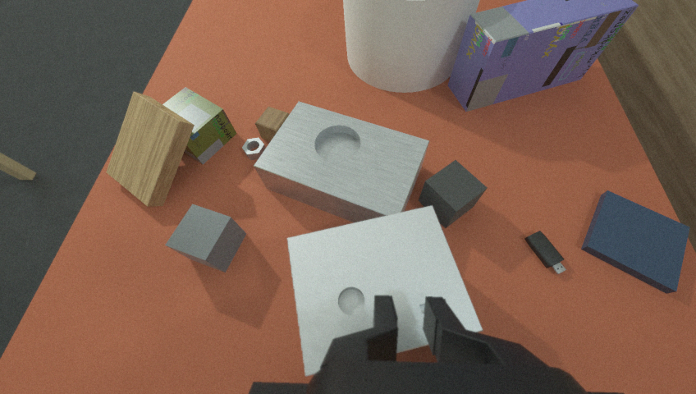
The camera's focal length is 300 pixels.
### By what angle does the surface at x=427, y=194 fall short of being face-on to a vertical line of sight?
90 degrees

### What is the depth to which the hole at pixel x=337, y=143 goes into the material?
1.0 centimeters

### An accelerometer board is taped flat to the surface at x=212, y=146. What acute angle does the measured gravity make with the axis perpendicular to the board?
90 degrees

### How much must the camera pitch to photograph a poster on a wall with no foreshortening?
62 degrees

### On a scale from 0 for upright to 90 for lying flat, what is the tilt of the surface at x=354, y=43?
1 degree

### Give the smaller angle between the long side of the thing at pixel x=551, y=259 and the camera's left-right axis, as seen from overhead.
67 degrees

